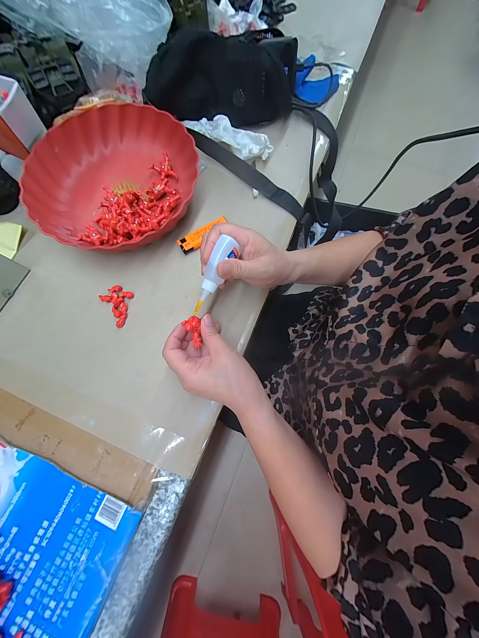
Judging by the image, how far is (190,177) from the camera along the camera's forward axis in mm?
326

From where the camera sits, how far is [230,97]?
0.346 meters

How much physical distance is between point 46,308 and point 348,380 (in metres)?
0.395

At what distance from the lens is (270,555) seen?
0.889 metres

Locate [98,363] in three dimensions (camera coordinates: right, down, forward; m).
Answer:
(-0.182, 0.057, 0.271)

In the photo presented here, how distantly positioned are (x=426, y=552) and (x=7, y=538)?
378 mm

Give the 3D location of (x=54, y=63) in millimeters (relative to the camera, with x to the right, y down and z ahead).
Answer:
(-296, -410, 329)

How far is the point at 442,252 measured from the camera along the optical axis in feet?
0.605

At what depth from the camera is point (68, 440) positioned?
0.814 ft

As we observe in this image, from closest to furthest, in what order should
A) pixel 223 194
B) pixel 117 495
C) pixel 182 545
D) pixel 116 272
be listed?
pixel 117 495
pixel 116 272
pixel 223 194
pixel 182 545

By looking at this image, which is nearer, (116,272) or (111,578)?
(111,578)

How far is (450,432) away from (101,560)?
0.331 m

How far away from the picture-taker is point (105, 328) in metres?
0.285

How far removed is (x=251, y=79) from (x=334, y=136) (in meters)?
0.176

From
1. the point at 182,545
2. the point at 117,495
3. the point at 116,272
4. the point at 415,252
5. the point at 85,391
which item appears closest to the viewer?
the point at 415,252

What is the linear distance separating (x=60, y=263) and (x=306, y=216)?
1.272 feet

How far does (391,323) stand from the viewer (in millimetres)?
197

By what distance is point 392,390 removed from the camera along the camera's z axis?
0.178m

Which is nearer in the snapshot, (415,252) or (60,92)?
(415,252)

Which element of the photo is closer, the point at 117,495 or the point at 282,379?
the point at 117,495

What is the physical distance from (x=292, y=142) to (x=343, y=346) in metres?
0.385

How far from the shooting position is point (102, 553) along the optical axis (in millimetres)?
215

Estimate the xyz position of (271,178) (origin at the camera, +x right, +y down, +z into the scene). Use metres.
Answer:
(0.053, -0.232, 0.341)
